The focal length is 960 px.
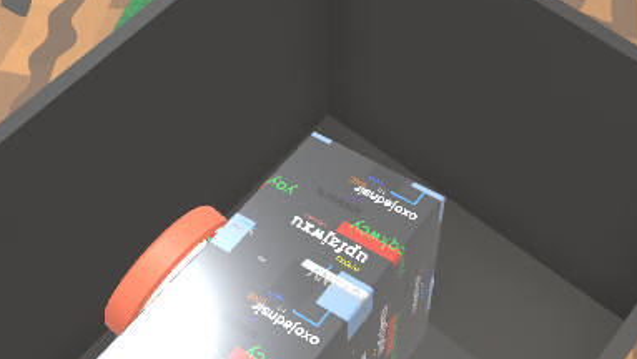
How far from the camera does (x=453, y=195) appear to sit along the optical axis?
0.632 metres

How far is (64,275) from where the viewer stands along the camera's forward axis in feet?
1.687

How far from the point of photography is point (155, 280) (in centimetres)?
42.4

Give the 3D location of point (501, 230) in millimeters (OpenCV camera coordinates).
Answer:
(119, 33, 620)

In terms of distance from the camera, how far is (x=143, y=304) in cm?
42.8

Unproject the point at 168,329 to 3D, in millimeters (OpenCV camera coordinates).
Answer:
(-49, 50, 321)

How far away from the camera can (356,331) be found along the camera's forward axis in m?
0.337

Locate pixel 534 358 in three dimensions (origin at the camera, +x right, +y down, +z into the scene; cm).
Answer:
(13.2, 10.9, 58.2)

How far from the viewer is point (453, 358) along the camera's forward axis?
58.3 centimetres

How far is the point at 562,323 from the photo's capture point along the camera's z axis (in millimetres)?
593

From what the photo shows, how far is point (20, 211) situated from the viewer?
44.9cm

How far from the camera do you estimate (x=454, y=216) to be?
2.074 ft
